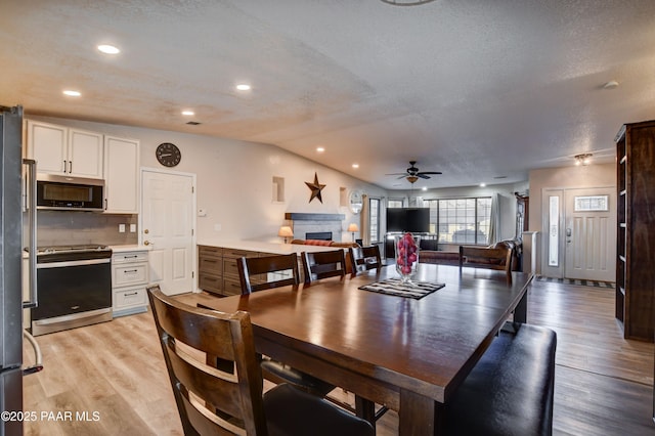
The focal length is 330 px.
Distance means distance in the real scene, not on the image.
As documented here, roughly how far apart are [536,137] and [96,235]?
659 centimetres

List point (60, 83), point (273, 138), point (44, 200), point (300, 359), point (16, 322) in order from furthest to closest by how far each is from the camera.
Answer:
point (273, 138), point (44, 200), point (60, 83), point (16, 322), point (300, 359)

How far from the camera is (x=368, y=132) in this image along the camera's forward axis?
5418 mm

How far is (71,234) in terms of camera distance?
4223mm

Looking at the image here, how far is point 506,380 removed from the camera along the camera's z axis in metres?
1.36

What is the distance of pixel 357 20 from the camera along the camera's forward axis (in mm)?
2230

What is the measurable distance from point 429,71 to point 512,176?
6737 millimetres

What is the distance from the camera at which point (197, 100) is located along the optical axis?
3791 mm

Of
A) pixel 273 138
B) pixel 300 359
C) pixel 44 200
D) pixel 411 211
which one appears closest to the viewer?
pixel 300 359

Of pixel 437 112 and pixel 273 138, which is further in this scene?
pixel 273 138

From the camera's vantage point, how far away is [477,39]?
96.3 inches

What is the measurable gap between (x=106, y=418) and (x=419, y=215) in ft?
31.5

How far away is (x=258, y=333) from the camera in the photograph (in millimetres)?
1164

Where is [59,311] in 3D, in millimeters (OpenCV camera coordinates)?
(-2929, 1025, 3592)

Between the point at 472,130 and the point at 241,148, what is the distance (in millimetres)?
3995

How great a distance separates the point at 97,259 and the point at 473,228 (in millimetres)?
9988

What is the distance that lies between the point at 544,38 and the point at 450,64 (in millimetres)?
697

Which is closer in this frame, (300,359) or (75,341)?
(300,359)

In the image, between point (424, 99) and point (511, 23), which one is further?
point (424, 99)

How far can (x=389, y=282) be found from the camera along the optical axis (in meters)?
1.97

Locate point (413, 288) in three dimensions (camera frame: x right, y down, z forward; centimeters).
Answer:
(48, 39, 182)

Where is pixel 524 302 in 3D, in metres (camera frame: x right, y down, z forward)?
(1.33, 0.57, 2.22)

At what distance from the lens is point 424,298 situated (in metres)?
1.60
